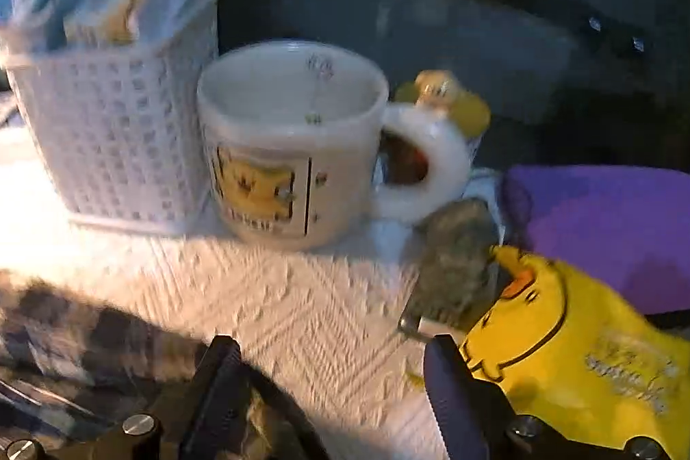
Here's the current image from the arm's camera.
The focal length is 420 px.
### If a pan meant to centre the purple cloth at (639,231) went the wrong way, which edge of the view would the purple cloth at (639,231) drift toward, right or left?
right

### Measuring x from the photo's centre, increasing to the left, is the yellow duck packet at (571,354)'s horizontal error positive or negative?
negative

